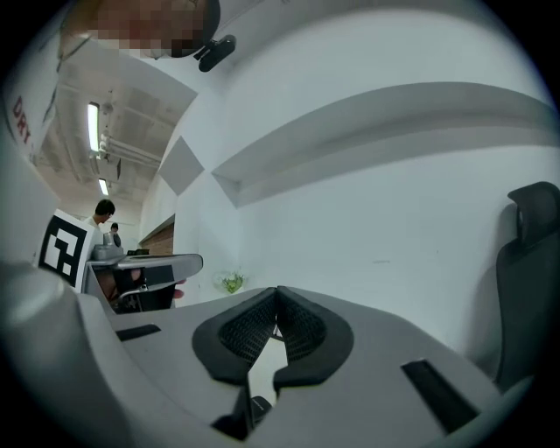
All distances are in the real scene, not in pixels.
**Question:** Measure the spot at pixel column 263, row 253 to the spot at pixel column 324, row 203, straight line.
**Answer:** 0.30 m.

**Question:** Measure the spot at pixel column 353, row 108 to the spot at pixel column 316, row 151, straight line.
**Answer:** 0.20 m.

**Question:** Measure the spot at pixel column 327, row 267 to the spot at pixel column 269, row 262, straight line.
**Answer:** 0.22 m.

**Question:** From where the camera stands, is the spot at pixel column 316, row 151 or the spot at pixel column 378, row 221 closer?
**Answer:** The spot at pixel column 378, row 221.

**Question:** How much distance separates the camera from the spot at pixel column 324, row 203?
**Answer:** 0.43 m.

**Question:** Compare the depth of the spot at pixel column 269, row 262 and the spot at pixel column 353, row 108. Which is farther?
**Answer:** The spot at pixel column 269, row 262.

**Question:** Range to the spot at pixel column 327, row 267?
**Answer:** 0.39 m.

